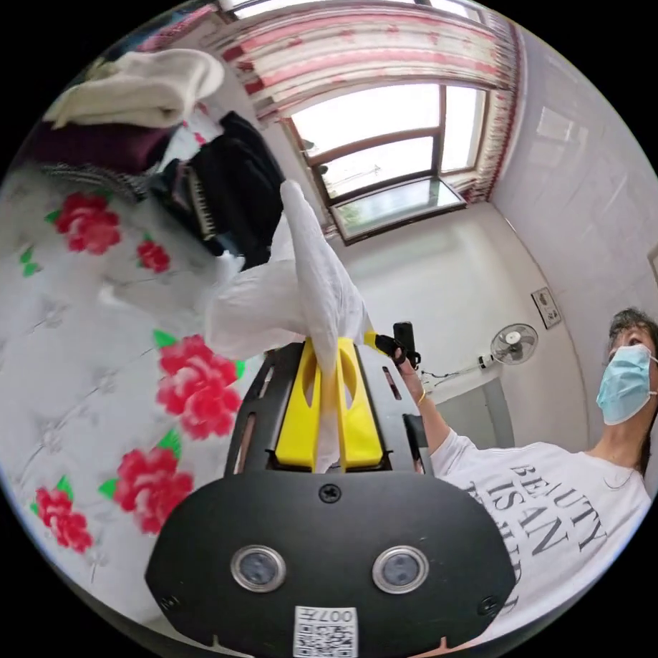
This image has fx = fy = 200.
### Tell me how far into the scene point (498, 287) sits, measured from the camera. Give it in m. Format: JSON
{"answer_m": 1.51}

### Tell me how far into the scene point (376, 160) sits, measured from the camera. Give it in m. Format: JSON
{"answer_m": 1.47}

### Tell me how far into the scene point (464, 218) sits, measured from the camera. Give it in m. Format: JSON
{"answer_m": 1.71}

